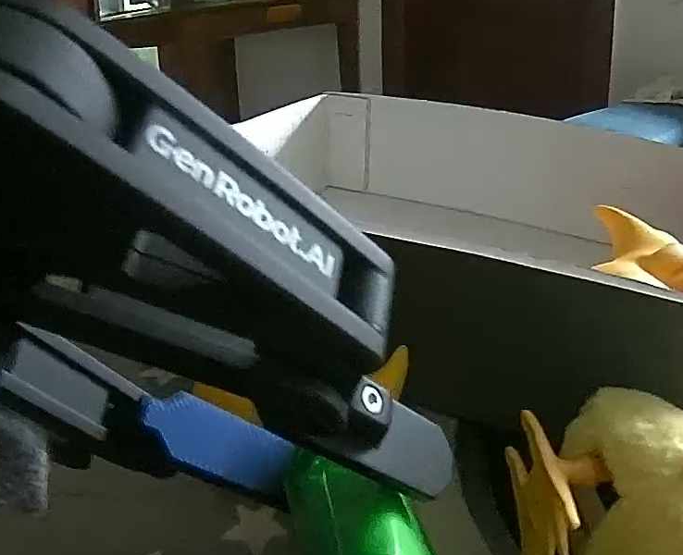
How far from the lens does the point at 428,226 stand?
40.5 cm

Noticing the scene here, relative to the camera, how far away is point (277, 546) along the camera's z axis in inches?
7.64

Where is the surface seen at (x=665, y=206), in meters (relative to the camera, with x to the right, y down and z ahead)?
(0.176, -0.046, 0.350)

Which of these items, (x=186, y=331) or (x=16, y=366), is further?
(x=16, y=366)

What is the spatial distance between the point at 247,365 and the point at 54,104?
5.8 centimetres

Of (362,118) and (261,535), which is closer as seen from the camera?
(261,535)

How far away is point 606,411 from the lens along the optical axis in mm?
176

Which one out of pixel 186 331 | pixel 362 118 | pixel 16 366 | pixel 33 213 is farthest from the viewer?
pixel 362 118

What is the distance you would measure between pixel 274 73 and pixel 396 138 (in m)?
2.528

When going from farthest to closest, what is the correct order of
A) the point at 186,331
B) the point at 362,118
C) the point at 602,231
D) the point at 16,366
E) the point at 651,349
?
the point at 362,118 > the point at 602,231 > the point at 651,349 > the point at 16,366 > the point at 186,331

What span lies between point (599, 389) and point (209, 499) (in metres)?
0.129

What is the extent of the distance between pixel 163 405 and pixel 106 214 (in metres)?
0.088

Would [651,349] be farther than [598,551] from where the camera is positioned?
Yes

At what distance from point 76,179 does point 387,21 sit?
8.225 ft

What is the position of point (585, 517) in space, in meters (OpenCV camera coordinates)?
(0.065, 0.062, 0.166)

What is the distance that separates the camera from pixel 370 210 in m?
0.429

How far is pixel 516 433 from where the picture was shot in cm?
23.7

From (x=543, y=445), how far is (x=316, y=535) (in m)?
0.067

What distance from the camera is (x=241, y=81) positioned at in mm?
2960

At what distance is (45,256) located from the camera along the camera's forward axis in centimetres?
8.7

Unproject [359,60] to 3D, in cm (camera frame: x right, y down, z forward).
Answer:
(5.8, -83.1, 253.1)

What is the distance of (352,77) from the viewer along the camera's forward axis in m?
2.560

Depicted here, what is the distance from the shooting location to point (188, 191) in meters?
0.083
